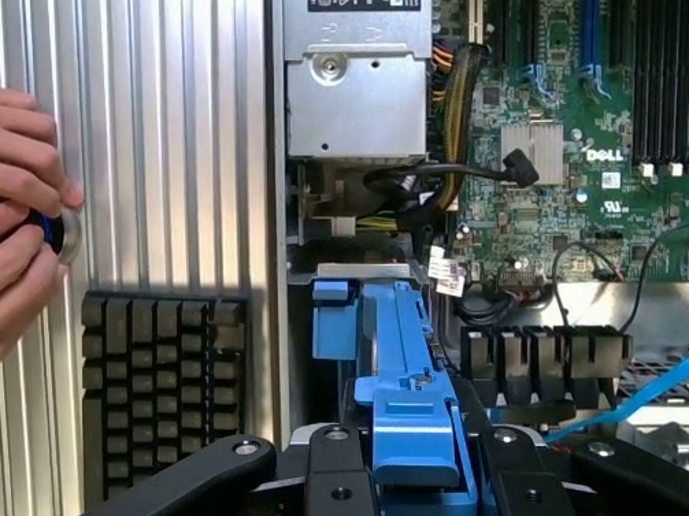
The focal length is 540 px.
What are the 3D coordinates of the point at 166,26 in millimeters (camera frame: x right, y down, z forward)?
(-136, -177, 410)

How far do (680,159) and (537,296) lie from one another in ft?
0.458

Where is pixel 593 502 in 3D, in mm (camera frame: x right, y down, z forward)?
(45, 44, 96)

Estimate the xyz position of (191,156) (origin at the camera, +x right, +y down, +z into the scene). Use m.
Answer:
(-0.119, -0.079, 0.421)

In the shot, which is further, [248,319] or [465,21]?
[248,319]

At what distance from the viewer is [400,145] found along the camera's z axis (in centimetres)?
24.4

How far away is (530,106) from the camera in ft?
1.242

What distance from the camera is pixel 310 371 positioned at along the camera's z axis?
1.041 ft

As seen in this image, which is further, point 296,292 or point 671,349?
point 671,349

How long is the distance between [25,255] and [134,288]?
0.295 feet

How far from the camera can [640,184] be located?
1.247 ft

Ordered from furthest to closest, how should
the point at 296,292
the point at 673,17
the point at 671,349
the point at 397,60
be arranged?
the point at 671,349
the point at 673,17
the point at 296,292
the point at 397,60

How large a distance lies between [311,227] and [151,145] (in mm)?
210

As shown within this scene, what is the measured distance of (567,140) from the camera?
380 millimetres

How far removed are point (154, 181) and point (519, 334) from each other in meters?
0.295

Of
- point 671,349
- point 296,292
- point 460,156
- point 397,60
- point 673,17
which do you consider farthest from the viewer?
point 671,349

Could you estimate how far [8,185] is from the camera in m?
0.359

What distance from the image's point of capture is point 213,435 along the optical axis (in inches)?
16.19

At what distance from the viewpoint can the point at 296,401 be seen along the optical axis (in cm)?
30.8

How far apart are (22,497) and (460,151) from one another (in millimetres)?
453

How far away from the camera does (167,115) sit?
1.374ft

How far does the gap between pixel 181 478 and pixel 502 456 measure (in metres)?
0.056

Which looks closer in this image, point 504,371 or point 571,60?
point 504,371
